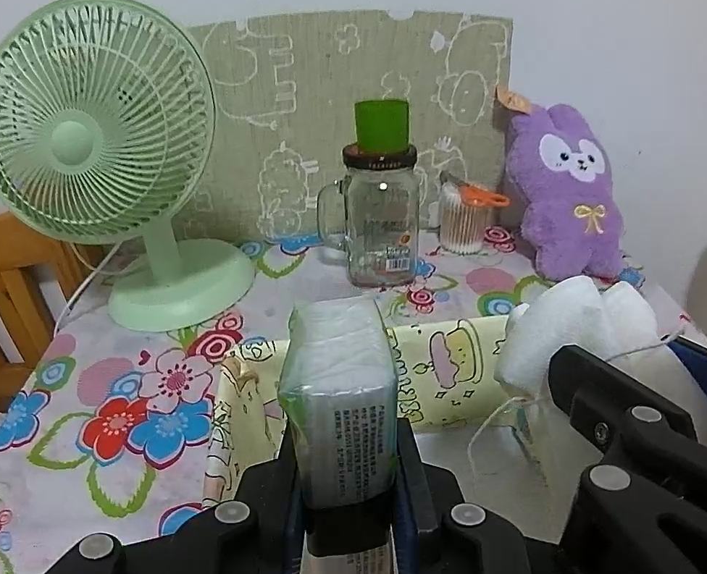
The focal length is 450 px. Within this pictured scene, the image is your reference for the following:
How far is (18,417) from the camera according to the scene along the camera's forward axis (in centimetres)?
31.0

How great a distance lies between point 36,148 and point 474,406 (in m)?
0.367

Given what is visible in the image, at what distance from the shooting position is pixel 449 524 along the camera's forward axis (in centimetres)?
6.9

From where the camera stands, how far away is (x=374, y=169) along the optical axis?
0.395 meters

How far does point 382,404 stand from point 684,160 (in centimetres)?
74.4

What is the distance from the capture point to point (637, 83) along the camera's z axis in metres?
0.490

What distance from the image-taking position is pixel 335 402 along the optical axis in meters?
0.079

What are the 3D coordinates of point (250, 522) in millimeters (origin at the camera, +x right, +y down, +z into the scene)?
(-18, 42, 70)

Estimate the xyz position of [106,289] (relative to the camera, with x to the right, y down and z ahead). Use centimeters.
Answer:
(-30.2, 0.0, 48.9)

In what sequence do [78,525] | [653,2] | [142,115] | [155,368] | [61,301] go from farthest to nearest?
[61,301] → [653,2] → [155,368] → [142,115] → [78,525]

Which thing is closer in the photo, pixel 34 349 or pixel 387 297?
pixel 387 297

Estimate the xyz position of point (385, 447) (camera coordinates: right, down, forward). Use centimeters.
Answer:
(0.7, 3.2, 8.5)

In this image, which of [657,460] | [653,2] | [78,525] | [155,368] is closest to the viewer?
[657,460]

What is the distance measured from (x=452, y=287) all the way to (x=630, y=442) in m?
0.395

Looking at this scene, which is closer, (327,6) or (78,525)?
(78,525)

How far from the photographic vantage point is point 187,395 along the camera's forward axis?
340 mm

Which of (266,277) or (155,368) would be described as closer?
(155,368)

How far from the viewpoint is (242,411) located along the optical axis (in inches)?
8.70

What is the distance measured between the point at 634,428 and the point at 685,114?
27.79 inches

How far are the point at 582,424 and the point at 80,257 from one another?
59.4 centimetres

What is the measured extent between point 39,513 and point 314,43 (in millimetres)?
529

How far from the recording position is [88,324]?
16.83 inches

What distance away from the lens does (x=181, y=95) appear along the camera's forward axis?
28.8 centimetres
